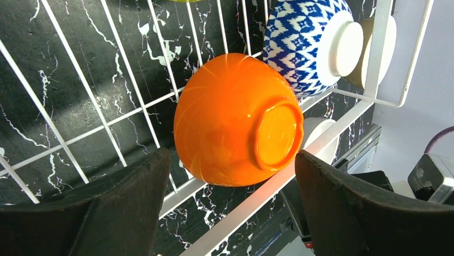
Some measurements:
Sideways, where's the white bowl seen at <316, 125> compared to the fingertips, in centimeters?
11.4 to the right

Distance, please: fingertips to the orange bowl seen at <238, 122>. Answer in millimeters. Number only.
22

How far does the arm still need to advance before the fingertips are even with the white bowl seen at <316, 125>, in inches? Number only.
5.1

